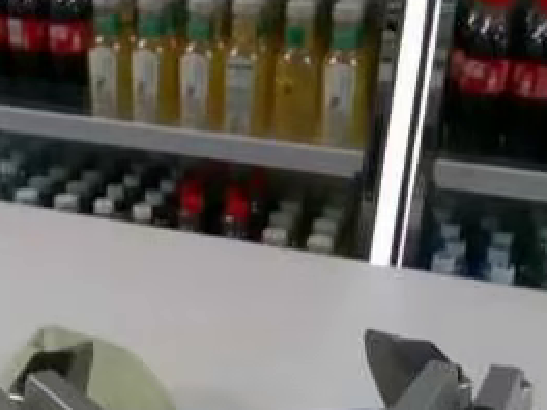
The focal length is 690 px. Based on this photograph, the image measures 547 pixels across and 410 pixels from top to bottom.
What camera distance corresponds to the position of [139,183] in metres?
1.23

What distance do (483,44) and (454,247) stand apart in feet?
1.04

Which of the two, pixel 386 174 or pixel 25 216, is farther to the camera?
pixel 386 174

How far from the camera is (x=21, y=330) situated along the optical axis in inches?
14.50

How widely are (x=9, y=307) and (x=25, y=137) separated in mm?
1020

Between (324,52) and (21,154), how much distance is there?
24.34 inches

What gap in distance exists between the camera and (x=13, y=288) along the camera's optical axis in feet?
1.34

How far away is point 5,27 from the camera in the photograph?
1.06 meters

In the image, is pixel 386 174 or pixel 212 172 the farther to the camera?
pixel 212 172

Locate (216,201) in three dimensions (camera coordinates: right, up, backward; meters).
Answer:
(-0.099, 0.005, -1.159)

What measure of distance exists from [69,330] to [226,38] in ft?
2.47

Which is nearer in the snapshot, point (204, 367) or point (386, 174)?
point (204, 367)

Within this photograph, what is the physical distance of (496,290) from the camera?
0.46 metres

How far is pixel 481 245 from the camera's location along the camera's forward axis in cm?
113.0

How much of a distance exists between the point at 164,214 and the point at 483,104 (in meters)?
0.52

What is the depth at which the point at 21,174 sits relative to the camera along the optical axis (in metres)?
1.22

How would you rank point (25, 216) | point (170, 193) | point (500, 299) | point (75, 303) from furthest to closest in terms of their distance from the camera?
point (170, 193), point (25, 216), point (500, 299), point (75, 303)

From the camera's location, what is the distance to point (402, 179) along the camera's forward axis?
895 mm

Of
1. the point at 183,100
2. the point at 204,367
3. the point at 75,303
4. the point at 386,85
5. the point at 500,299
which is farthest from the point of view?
the point at 183,100

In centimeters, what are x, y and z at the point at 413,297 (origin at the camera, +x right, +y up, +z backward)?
(8.7, -5.8, -44.4)

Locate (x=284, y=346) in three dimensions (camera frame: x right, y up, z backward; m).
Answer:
(0.005, -0.078, -0.380)

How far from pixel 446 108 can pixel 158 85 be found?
16.58 inches

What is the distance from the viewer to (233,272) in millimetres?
455
